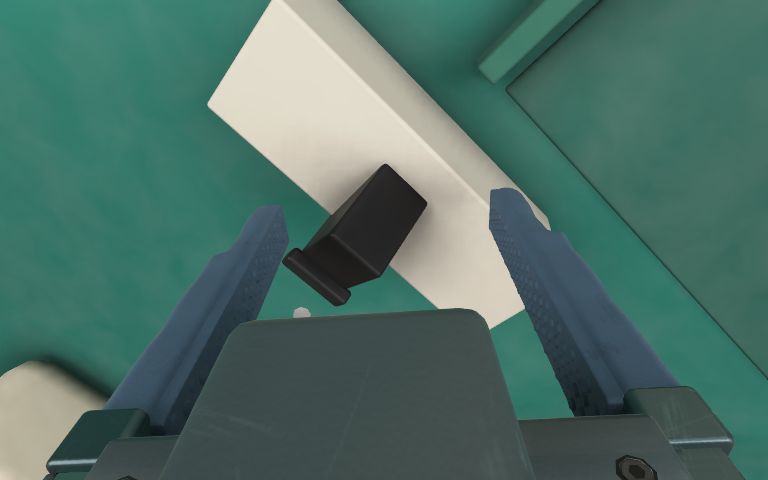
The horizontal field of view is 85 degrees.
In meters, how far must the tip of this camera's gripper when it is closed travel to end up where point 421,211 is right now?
0.028

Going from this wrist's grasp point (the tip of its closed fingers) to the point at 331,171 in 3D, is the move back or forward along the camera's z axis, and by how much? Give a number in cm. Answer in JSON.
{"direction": "forward", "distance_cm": 2.8}

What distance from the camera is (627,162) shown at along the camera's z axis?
0.236 m

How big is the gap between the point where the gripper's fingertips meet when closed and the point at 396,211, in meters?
0.017

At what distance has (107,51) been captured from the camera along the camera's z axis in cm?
26.4

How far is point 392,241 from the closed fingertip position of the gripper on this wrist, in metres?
0.015

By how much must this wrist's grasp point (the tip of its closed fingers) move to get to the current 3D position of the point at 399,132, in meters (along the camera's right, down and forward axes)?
(0.006, -0.036, 0.012)

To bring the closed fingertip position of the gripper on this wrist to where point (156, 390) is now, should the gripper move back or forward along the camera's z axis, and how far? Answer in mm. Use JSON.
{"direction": "back", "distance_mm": 84}

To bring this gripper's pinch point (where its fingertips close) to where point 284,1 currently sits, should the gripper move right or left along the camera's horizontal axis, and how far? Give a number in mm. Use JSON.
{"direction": "left", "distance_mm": 40}

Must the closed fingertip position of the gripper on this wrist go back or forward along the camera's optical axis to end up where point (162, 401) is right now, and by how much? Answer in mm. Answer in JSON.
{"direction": "back", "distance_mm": 85}

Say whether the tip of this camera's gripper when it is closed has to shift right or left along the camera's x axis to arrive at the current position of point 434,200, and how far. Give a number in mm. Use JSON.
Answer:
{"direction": "right", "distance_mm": 22}

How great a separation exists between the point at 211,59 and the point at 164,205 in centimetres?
12.1

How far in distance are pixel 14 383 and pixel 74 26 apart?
1.154 feet

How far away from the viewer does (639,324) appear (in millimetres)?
291

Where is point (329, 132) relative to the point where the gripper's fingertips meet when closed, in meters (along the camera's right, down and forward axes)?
(-0.025, -0.038, 0.018)

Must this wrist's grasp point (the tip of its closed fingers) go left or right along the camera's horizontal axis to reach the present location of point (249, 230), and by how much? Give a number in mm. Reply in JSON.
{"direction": "left", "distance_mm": 48}

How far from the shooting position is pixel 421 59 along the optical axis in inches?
9.10

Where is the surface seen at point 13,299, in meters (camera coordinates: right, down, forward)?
(-0.364, 0.058, 0.414)

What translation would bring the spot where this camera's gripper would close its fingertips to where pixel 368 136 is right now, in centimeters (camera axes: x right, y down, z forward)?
(-0.8, -3.6, 1.6)

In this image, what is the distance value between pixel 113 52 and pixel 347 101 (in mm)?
185
